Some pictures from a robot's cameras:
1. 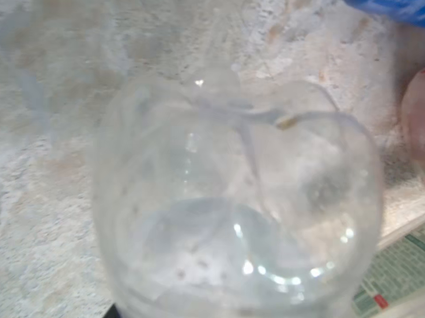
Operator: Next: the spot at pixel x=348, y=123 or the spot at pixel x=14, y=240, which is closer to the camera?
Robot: The spot at pixel x=348, y=123.
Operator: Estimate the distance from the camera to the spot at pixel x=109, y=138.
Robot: 15 cm.
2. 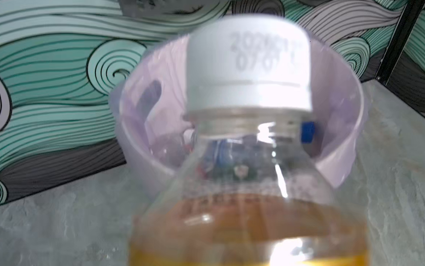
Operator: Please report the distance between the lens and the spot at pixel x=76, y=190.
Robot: 59 cm.
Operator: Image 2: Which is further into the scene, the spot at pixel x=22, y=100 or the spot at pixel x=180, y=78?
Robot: The spot at pixel x=22, y=100.
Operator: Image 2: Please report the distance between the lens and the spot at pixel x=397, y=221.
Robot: 44 cm.
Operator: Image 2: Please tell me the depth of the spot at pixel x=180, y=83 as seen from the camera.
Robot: 38 cm.
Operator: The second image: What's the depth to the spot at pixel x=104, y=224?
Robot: 52 cm.
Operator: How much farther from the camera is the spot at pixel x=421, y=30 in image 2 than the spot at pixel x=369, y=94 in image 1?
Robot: 50 cm.
